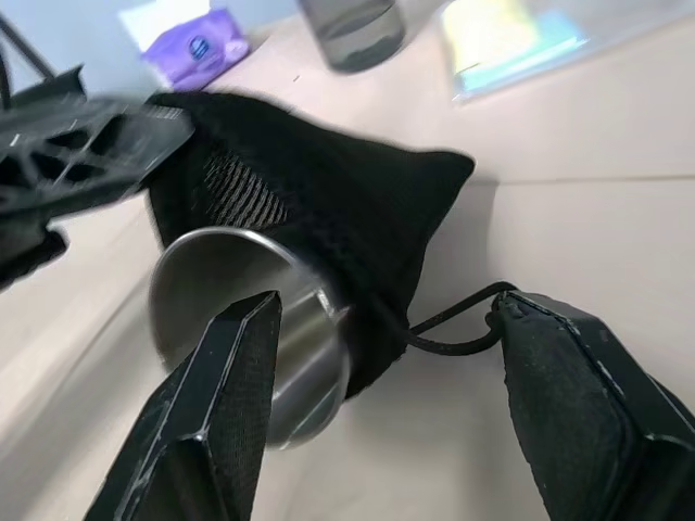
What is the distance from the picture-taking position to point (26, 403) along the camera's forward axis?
0.270 m

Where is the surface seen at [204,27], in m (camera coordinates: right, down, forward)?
(-0.180, -0.298, 0.539)

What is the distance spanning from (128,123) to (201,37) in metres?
0.508

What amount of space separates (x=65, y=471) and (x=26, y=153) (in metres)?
0.183

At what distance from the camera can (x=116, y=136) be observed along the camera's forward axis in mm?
113

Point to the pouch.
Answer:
(327, 185)

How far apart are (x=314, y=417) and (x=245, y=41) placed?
57.6 centimetres

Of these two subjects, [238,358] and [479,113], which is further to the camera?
[479,113]

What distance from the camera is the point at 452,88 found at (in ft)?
1.002

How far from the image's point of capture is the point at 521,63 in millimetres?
273

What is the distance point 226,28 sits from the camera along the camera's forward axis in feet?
1.792

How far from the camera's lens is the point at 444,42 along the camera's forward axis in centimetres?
36.0

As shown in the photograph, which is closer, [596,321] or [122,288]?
[596,321]

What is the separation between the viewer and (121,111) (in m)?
0.111

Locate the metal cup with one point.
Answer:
[206,284]

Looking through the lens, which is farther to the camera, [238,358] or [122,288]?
[122,288]

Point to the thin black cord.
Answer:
(451,348)

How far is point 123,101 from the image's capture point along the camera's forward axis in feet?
0.369

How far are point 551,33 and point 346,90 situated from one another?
0.549 feet

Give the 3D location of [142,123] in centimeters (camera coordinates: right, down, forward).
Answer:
(-5.5, -3.7, 11.4)
